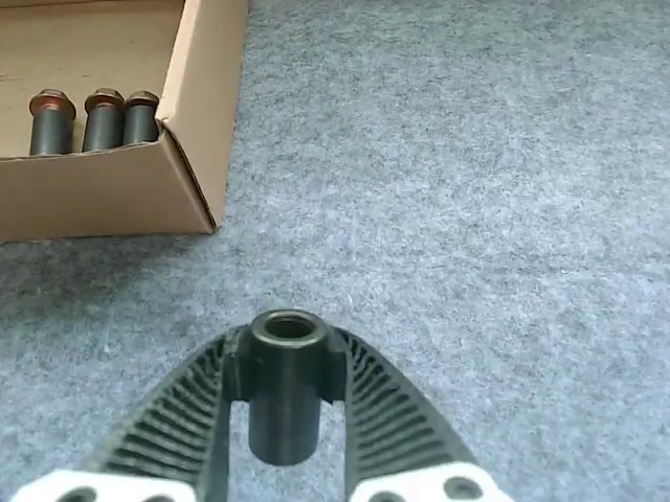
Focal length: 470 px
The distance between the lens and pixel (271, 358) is 0.11m.
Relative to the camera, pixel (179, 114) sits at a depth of 0.16m.
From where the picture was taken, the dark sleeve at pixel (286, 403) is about 0.11m away.
